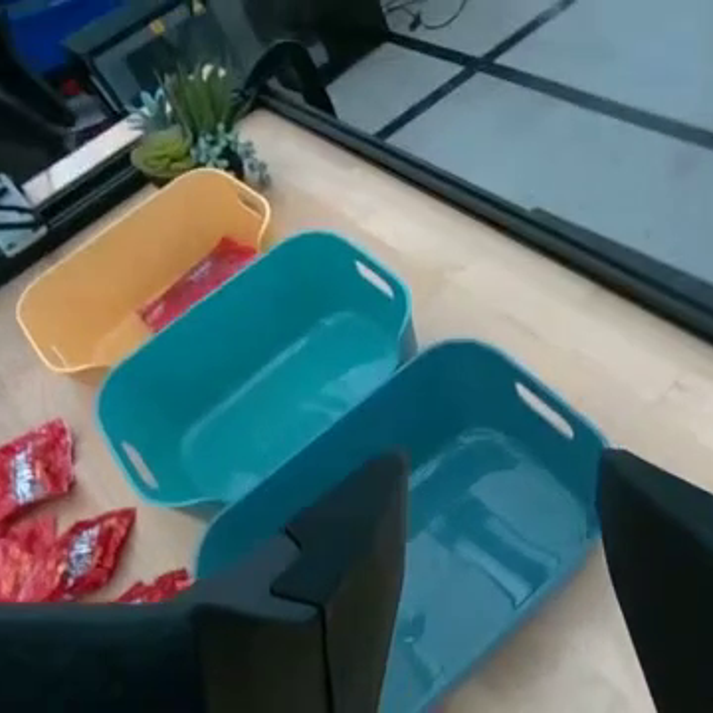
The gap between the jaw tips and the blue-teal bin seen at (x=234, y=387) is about 42.4 cm.
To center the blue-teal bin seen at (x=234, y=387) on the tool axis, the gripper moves 17.6 cm to the left and 13.8 cm down.
